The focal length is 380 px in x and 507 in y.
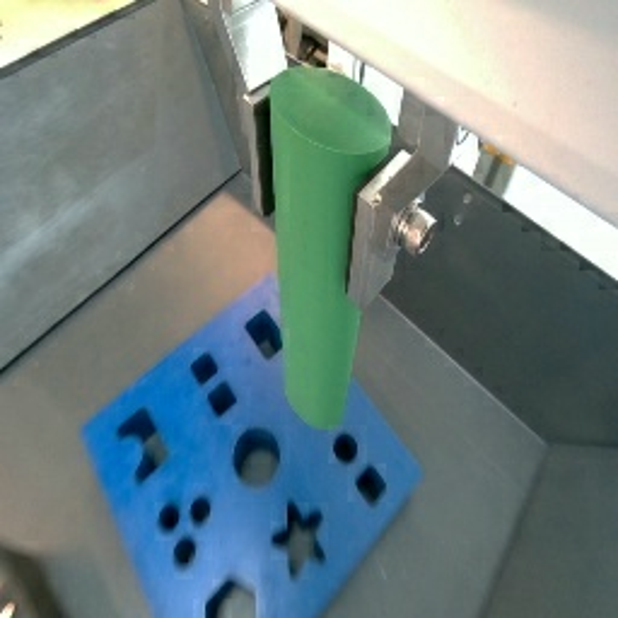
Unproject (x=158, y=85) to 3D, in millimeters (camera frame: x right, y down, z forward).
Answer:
(-199, -231, 516)

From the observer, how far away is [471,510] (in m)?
0.38

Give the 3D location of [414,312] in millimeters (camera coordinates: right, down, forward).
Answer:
(138, 4, 464)

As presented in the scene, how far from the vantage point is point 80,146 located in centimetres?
46.7

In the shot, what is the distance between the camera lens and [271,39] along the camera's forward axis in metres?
0.12

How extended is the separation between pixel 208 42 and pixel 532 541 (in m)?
0.59

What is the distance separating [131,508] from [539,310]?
40.0 cm

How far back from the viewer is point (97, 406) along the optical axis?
0.41m

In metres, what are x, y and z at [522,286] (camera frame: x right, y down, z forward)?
(0.215, -0.017, 0.364)

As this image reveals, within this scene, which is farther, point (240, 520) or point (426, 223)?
point (240, 520)

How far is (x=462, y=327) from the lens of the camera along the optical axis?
16.80 inches

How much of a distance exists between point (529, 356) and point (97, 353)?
47.9 cm

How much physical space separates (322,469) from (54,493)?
0.27m

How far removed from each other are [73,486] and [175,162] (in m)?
0.33

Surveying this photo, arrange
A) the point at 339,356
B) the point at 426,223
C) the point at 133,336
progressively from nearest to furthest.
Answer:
the point at 426,223 < the point at 339,356 < the point at 133,336

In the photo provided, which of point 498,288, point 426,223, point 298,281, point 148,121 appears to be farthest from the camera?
point 148,121

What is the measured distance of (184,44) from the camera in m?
0.53

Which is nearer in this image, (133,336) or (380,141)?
(380,141)

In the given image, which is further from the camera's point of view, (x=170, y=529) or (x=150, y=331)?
(x=150, y=331)

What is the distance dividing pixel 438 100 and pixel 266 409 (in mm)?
313

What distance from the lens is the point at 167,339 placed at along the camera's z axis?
1.484 ft

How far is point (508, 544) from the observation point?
363mm

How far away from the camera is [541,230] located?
0.34 meters
